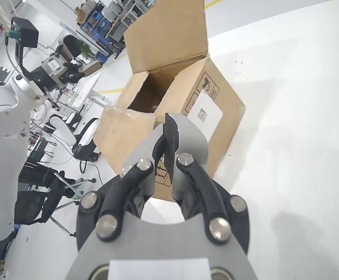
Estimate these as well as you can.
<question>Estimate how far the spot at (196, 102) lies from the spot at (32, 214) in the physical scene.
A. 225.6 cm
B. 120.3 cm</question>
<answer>A. 225.6 cm</answer>
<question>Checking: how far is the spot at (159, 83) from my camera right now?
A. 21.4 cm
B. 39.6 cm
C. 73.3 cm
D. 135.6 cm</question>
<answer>B. 39.6 cm</answer>
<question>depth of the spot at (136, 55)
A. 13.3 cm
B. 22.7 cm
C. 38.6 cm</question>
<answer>C. 38.6 cm</answer>
